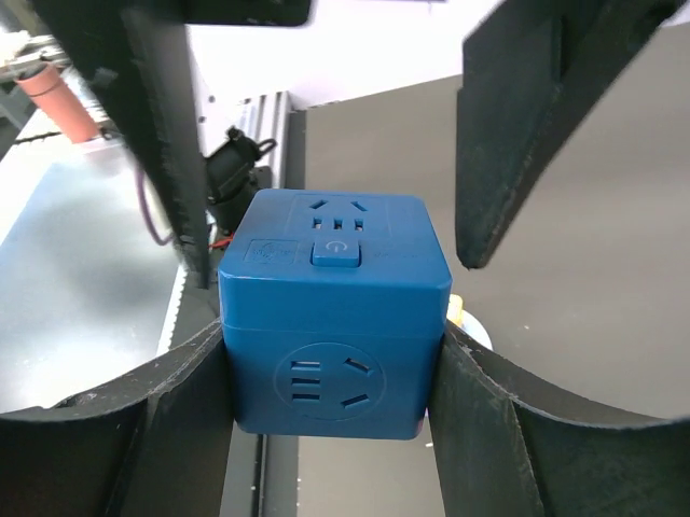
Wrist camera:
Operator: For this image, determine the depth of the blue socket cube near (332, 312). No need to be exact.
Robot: Its depth is about 4 inches.
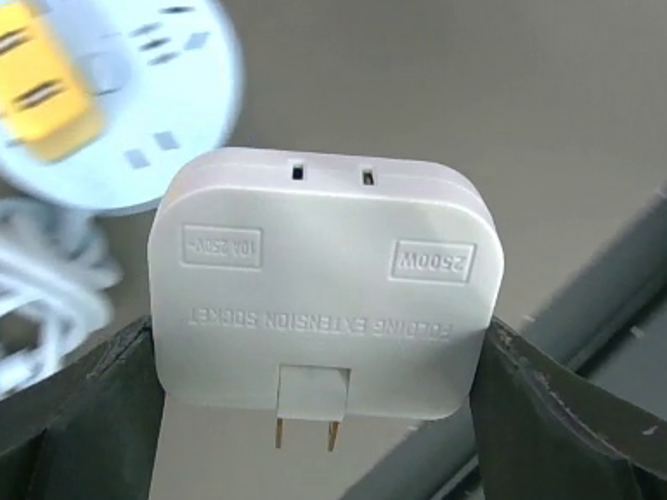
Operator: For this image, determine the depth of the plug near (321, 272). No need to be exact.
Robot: Its depth is about 5 inches.
